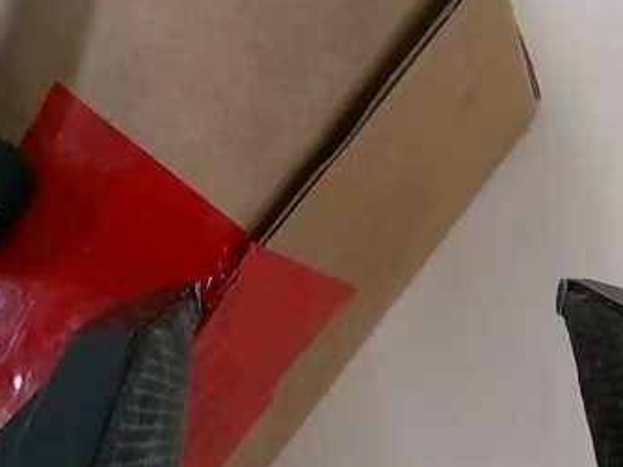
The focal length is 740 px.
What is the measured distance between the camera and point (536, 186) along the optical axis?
0.147 meters

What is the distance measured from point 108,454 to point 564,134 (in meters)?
0.115

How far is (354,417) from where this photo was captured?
0.496 feet

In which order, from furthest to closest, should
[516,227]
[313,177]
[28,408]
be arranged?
[516,227]
[313,177]
[28,408]

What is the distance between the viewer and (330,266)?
125 mm

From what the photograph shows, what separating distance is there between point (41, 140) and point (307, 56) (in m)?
0.051

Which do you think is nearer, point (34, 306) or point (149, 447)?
point (149, 447)

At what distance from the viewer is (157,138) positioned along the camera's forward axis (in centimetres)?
11.9

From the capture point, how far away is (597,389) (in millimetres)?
92

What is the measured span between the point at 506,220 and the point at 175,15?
7.5 cm

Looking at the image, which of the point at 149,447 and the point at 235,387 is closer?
the point at 149,447

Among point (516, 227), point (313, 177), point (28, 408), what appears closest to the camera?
point (28, 408)

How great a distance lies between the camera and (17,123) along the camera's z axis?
133 mm

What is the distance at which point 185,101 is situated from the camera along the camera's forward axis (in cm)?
11.8

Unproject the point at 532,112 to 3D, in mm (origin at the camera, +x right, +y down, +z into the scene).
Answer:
(46, -25, 149)

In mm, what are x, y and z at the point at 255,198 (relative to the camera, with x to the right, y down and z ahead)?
(-8, -5, 107)

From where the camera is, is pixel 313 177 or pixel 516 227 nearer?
pixel 313 177

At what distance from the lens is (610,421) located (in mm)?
86

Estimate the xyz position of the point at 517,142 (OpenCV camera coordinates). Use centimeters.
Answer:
(4.3, -1.9, 15.1)

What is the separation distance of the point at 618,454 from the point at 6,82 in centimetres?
12.0

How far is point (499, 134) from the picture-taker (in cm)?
14.2

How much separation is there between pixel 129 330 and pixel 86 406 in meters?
0.015
